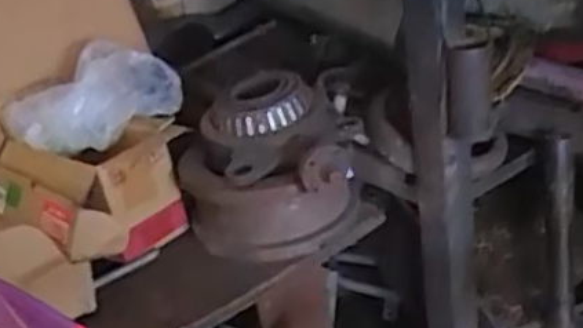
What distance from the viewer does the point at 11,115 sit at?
1058 mm

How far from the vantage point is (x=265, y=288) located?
0.97 m

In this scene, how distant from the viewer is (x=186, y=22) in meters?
1.52

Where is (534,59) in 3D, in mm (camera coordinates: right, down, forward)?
(343, -147, 1118)

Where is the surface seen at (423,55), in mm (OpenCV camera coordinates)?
(153, -125, 920)

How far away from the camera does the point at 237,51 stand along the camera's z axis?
138.1 centimetres

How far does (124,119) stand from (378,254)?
52.6cm

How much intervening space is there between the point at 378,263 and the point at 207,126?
0.51m

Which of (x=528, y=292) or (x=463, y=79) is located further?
(x=528, y=292)

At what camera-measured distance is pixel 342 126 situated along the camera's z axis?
3.295 ft

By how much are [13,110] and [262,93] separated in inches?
12.99

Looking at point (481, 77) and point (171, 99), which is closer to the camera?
point (481, 77)

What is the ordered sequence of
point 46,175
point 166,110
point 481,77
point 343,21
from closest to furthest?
1. point 481,77
2. point 46,175
3. point 166,110
4. point 343,21

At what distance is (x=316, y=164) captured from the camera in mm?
917

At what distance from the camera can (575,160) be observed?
3.526 feet

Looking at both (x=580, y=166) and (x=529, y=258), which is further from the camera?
(x=529, y=258)

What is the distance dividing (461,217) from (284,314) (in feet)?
0.87

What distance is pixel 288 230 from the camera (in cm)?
97.4

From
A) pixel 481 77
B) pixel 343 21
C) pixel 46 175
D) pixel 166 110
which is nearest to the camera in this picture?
pixel 481 77

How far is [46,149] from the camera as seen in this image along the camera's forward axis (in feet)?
3.35

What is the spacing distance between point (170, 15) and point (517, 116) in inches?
28.19

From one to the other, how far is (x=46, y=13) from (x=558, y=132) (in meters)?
0.72

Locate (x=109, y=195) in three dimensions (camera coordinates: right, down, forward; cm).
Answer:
(-21.2, 3.6, 95.2)
